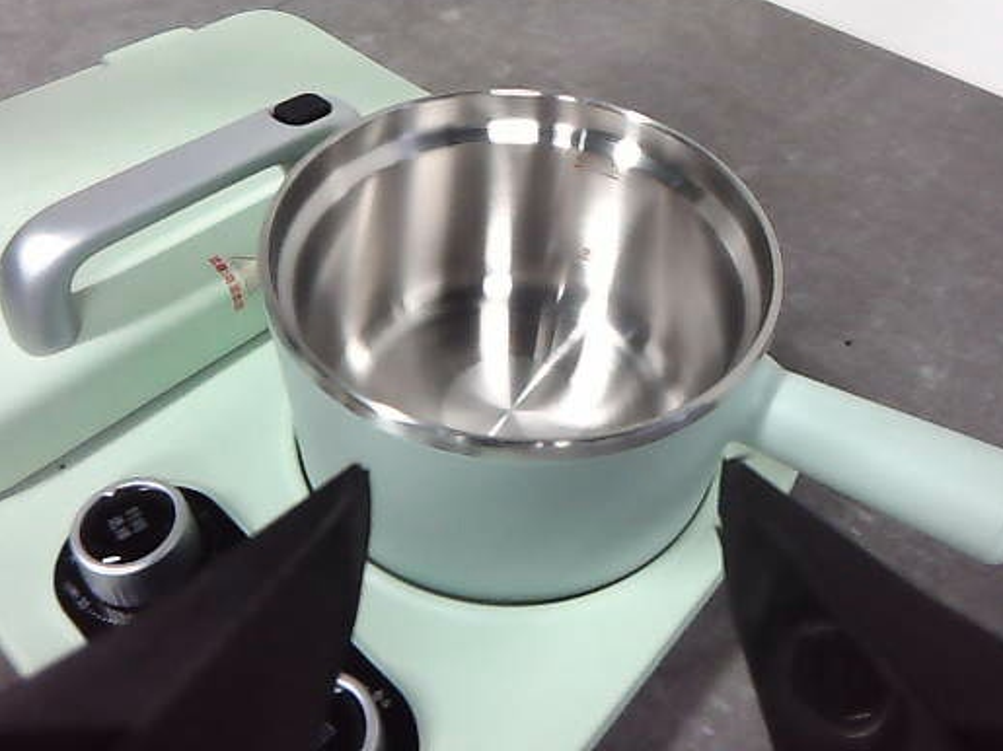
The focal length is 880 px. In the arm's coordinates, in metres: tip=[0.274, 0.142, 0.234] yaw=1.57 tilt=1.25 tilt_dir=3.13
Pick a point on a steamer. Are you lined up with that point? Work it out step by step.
Steamer: pixel (519, 333)
Spot straight below the gripper: below the image
Error right in the image ≈ -0.004 m
Error up in the image ≈ 0.177 m
Image right, in the arm's axes = (cos(yaw), sin(yaw)) = (cos(1.57), sin(1.57)) = (0.001, 1.000)
Image up, in the arm's axes = (-sin(yaw), cos(yaw)) = (-1.000, 0.001)
Move = error right × image right + error up × image up = -0.004 × (0.001, 1.000) + 0.177 × (-1.000, 0.001) = (-0.177, -0.004) m
Target = tip + move = (0.274, 0.142) + (-0.177, -0.004) = (0.097, 0.138) m
Distance to move = √((-0.177)² + (-0.004)²) = 0.177 m
Lined up (within 0.02 m)? 0.177 ≥ 0.02, so no
